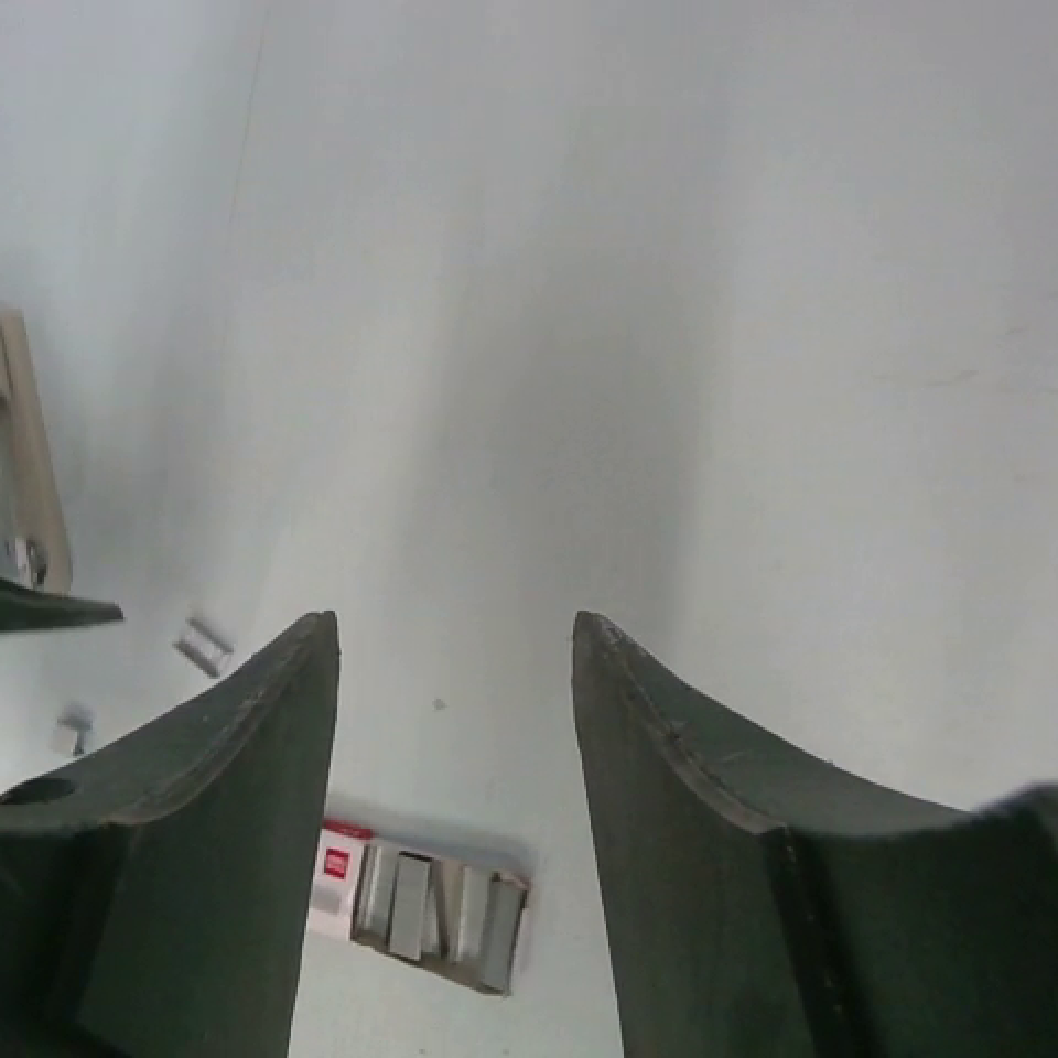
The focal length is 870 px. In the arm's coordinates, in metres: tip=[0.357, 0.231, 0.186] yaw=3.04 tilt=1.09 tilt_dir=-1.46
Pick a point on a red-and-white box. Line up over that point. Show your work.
Red-and-white box: at (344, 843)
Where the gripper would land: (633, 653)
Offset right in the picture ≈ -0.106 m
Offset up in the picture ≈ -0.069 m
Picture right, in the arm's axes = (cos(yaw), sin(yaw)) = (cos(3.04), sin(3.04)) = (-0.995, 0.101)
Picture up, in the arm's axes = (-sin(yaw), cos(yaw)) = (-0.101, -0.995)
Move = offset right · picture right + offset up · picture up = -0.106 · (-0.995, 0.101) + (-0.069) · (-0.101, -0.995) = (0.112, 0.058) m
Goal = tip + move = (0.357, 0.231) + (0.112, 0.058) = (0.469, 0.289) m
Length of the move = √(0.112² + 0.058²) = 0.126 m
Lined up before moving (within 0.02 m)? 0.126 ≥ 0.02, so no
